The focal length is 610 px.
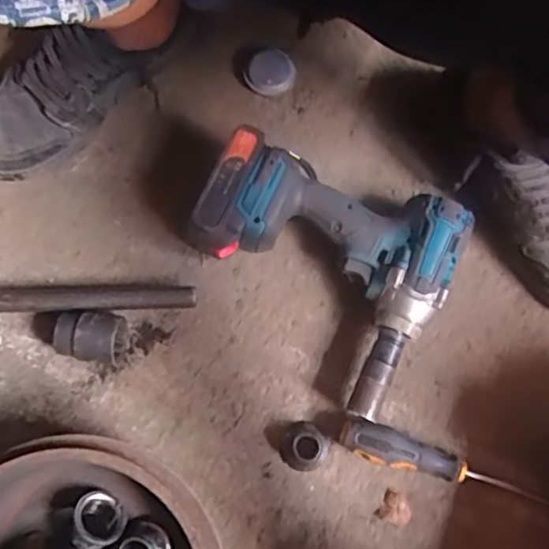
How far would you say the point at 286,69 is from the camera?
2.042 feet

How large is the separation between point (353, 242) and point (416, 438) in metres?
0.183

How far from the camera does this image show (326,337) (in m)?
0.579

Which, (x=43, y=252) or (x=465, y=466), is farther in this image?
(x=43, y=252)

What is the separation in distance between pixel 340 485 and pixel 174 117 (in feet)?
1.266

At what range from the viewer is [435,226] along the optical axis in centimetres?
53.9

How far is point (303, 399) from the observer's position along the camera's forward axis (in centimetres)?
55.8

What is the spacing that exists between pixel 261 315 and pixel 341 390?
10.1 centimetres

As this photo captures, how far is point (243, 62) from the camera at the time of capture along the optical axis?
64.6 cm

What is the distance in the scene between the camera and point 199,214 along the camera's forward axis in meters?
0.511

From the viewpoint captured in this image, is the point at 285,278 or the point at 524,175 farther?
the point at 285,278

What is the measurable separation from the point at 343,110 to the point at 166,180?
0.197m

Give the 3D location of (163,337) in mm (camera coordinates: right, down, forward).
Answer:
(-103, 59, 566)

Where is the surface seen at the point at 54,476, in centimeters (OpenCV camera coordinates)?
(-17.5, 16.1, 48.9)

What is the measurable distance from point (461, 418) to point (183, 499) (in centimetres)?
26.2

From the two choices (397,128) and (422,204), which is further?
(397,128)

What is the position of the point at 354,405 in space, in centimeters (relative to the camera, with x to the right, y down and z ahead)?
(6.9, 11.2, 52.7)

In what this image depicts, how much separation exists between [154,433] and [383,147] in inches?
14.07

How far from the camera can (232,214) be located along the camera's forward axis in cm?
51.7

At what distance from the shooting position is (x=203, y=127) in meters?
0.619

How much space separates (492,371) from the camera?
0.572 meters
